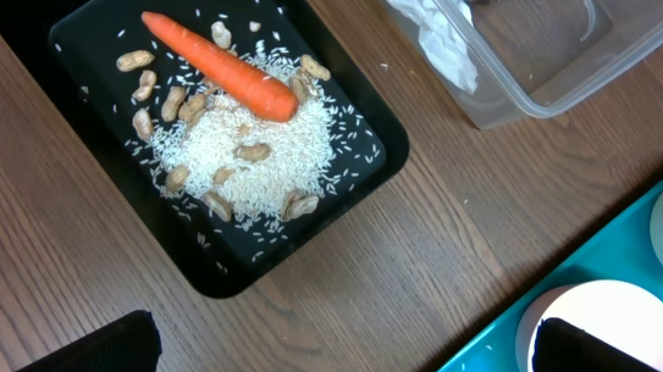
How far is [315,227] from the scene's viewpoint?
0.315 m

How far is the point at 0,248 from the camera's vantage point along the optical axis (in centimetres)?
31.2

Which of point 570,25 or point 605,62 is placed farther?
point 570,25

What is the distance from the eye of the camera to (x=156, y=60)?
32.0 cm

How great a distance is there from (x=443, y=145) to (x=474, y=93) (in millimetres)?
48

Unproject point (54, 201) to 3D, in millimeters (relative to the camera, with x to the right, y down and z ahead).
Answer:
(-216, 13, 316)

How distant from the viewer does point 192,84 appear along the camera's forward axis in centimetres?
31.7

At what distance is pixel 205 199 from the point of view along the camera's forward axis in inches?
12.30

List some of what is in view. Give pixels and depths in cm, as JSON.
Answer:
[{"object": "carrot", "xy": [219, 65], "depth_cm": 29.3}, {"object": "black tray", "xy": [66, 34], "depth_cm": 32.3}]

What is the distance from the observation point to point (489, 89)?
0.911 ft

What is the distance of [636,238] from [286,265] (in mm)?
294

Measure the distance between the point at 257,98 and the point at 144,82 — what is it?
3.80 inches

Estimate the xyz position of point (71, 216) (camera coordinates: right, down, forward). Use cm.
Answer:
(-20.2, 2.4, 31.5)

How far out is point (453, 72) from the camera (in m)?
0.318

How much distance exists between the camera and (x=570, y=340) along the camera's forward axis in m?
0.079

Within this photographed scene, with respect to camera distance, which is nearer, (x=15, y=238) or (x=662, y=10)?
(x=662, y=10)

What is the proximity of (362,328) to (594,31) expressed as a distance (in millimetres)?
324
